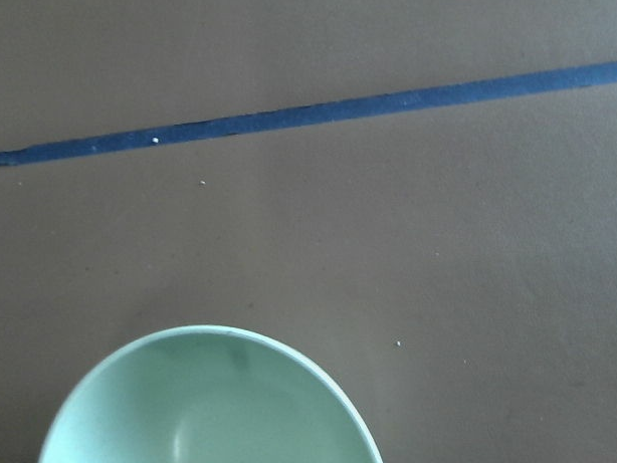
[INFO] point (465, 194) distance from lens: 0.219 m.
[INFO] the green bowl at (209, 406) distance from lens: 0.219 m.
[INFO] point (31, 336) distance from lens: 0.247 m.
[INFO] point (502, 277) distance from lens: 0.214 m.
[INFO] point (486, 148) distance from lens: 0.219 m.
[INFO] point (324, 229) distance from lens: 0.228 m.
